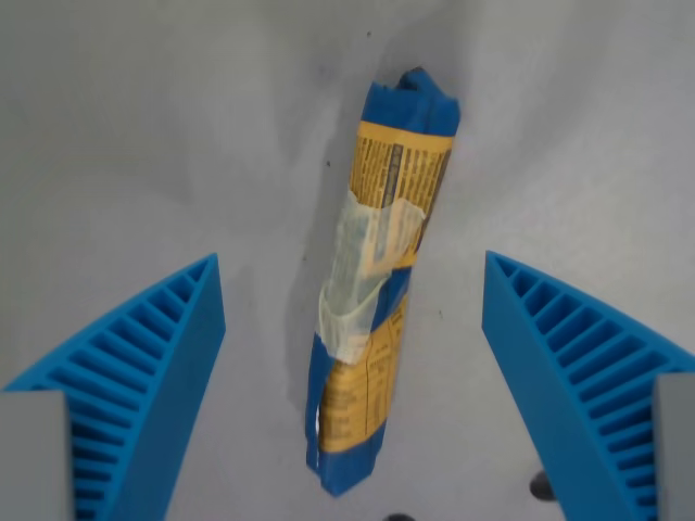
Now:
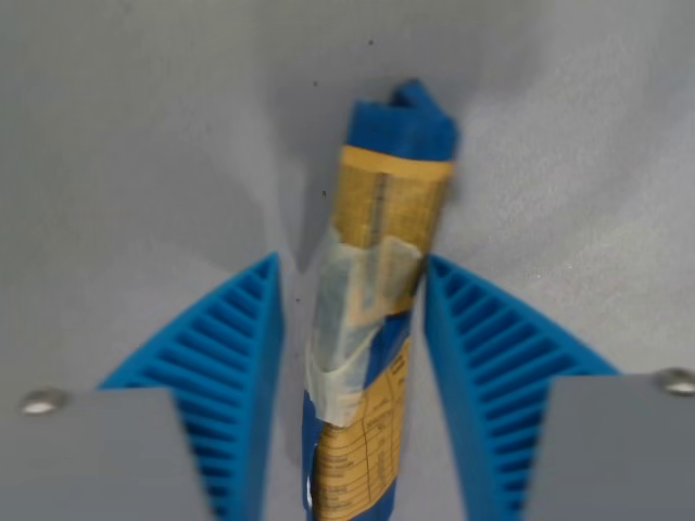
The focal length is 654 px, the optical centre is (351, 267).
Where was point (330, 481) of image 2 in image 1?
[336, 412]
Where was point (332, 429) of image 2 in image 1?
[342, 366]
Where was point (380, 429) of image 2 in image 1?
[380, 371]
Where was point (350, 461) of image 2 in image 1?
[354, 396]
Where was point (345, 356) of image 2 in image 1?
[358, 302]
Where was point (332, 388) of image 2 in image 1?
[345, 329]
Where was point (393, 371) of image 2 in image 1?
[393, 321]
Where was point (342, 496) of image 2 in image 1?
[344, 427]
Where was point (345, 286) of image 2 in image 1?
[359, 241]
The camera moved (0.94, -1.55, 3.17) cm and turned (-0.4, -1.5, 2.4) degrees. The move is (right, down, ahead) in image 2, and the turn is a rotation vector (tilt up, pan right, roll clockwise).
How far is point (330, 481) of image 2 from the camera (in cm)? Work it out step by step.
Same point in image 1: (336, 412)
Lens distortion: small
Without the rotation = (336, 412) rotated by (0.4, 1.5, -2.4) degrees = (359, 407)
Disparity in y = 407 - 481 = -74 px
Pixels from centre = 407 - 267 = 140 px
Depth = (focal length * move down - pixels from centre * move ahead) / disparity = (654 * (-1.55) - 140 * 3.17) / (-74) = (-1013.7 - 443.8) / (-74) = -1457.5 / (-74) = 19.7 cm
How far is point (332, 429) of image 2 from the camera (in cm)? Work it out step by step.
Same point in image 1: (342, 366)
Lens distortion: small
Without the rotation = (342, 366) rotated by (0.4, 1.5, -2.4) degrees = (363, 361)
Disparity in y = 361 - 429 = -68 px
Pixels from centre = 361 - 267 = 94 px
Depth = (focal length * move down - pixels from centre * move ahead) / disparity = (654 * (-1.55) - 94 * 3.17) / (-68) = (-1013.7 - 297.98) / (-68) = -1311.68 / (-68) = 19.3 cm
